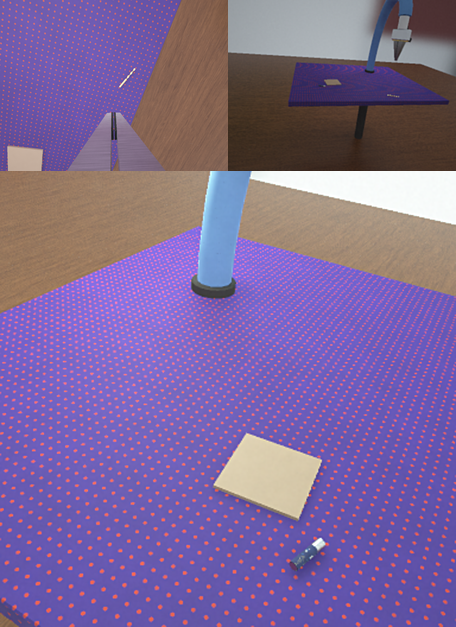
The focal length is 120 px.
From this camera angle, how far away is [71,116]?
364 millimetres

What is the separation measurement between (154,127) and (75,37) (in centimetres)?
125.3

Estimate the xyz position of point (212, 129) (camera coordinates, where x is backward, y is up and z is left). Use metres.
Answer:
(-1.367, -0.489, -1.082)

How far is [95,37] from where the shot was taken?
1.001 feet

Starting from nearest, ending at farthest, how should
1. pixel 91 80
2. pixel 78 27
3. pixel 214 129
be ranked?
1. pixel 78 27
2. pixel 91 80
3. pixel 214 129

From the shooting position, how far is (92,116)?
0.37m

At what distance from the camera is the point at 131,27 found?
30.5 cm

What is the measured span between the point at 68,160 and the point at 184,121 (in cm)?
126.8

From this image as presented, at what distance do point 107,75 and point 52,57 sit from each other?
145 millimetres

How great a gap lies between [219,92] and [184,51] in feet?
1.94

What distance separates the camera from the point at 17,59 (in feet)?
1.01

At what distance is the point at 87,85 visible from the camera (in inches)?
13.36

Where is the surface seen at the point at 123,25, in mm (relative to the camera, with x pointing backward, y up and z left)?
(-302, 146, -24)

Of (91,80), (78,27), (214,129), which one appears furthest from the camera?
(214,129)

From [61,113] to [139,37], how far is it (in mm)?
299

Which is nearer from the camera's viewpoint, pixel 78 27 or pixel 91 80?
pixel 78 27

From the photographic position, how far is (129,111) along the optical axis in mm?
373

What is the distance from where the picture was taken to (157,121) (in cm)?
128.2

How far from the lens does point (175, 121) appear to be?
1.30 meters

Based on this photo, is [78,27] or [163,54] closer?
[78,27]

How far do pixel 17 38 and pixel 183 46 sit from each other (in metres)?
1.16

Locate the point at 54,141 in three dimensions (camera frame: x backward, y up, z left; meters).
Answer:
(-0.385, -0.175, 0.186)

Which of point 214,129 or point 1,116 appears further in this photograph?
point 214,129
